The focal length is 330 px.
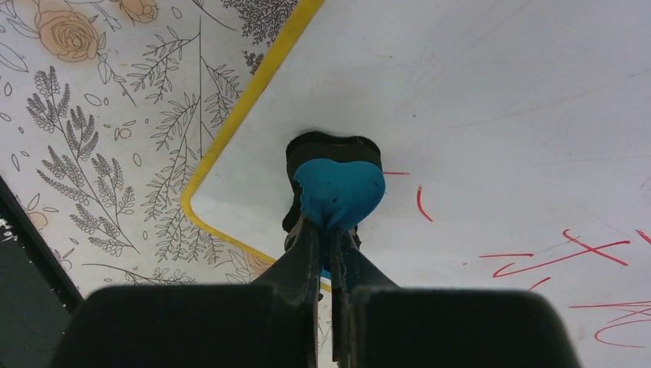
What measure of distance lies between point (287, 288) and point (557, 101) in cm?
10.4

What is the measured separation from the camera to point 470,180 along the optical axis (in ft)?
0.455

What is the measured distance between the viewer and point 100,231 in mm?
195

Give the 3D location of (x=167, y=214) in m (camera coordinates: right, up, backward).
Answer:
(-0.102, -0.017, -0.210)

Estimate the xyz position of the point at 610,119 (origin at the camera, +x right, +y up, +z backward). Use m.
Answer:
(0.094, 0.023, -0.109)

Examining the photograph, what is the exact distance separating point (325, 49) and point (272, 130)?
0.136 feet

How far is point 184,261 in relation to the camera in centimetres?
21.7

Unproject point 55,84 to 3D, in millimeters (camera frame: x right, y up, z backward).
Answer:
(-148, 56, -178)

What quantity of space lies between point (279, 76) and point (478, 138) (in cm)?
7.6

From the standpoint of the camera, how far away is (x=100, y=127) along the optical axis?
0.189 meters

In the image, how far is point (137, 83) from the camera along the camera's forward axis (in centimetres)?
19.4

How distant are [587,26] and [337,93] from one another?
0.075 metres

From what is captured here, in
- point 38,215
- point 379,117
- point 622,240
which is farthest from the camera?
point 38,215

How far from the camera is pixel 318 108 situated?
0.404 ft

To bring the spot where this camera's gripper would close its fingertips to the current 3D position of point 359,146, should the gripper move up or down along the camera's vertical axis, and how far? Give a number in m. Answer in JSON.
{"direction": "up", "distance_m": 0.033}

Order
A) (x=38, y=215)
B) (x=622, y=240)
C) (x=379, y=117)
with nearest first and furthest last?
1. (x=379, y=117)
2. (x=622, y=240)
3. (x=38, y=215)

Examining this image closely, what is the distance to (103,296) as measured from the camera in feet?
0.112

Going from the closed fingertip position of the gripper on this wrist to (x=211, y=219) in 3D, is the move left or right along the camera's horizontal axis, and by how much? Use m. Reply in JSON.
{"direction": "left", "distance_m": 0.068}

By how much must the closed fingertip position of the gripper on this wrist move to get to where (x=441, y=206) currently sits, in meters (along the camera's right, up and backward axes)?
(0.053, 0.009, -0.003)

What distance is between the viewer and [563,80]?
0.340 feet

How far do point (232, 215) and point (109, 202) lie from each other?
0.251 ft

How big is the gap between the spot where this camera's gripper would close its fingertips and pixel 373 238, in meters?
0.041

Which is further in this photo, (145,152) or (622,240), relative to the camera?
(145,152)

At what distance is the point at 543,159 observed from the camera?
0.125 m

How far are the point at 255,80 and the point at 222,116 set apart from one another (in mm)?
105

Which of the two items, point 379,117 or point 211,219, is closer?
point 379,117

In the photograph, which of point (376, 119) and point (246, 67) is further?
point (246, 67)
